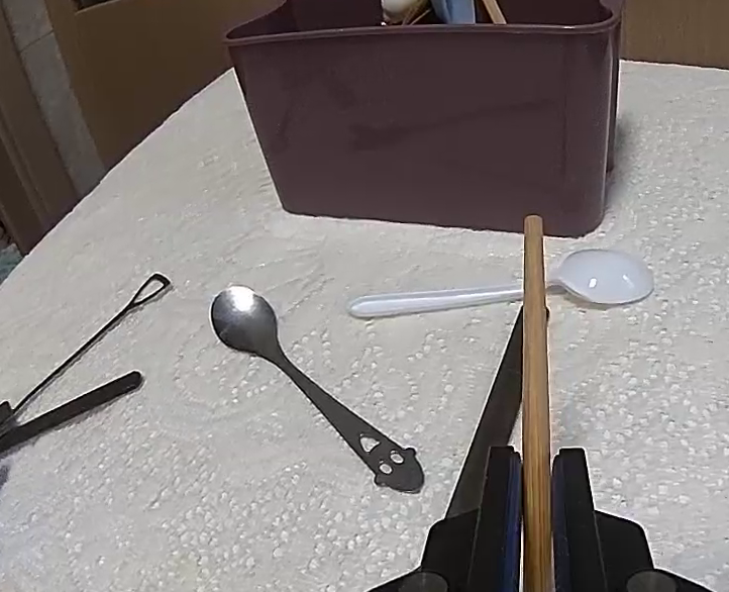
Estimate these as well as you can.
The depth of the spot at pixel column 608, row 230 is 0.28 m.
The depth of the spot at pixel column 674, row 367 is 0.21 m.
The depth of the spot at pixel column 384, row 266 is 0.29 m.
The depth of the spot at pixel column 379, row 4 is 0.31 m.
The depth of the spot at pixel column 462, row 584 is 0.08 m.
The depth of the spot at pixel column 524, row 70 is 0.23 m.
